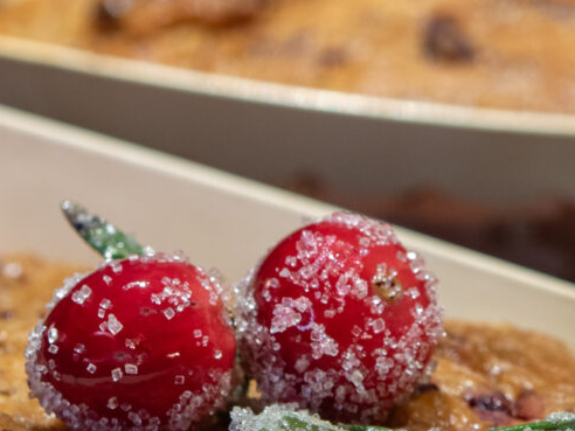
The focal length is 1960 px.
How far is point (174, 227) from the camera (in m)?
0.208
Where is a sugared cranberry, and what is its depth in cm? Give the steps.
Location: (338, 318)
Edges: (281, 400), (395, 240)
Apparent size = √((395 − 281)² + (400 − 240)²) = 196 px
Actual size ≈ 1.6 cm
Depth = focal length × actual size ÷ apparent size = 1960 × 1.6 ÷ 196 = 16.0 cm
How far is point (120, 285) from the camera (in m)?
0.158
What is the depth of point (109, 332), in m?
0.157
